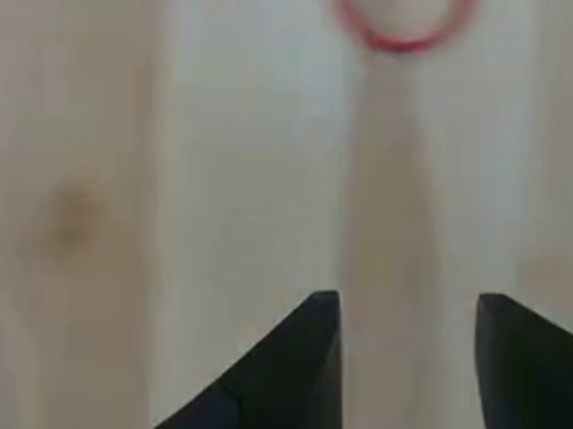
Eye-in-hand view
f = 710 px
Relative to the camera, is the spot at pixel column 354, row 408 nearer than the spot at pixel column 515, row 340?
no

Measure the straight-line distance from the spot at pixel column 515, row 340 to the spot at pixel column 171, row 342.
4.1 inches

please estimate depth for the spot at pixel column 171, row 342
6.8 inches

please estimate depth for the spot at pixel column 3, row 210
6.5 inches

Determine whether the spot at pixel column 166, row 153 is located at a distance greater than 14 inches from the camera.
no

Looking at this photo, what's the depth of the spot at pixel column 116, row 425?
6.8 inches

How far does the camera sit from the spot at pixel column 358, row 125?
6.8 inches

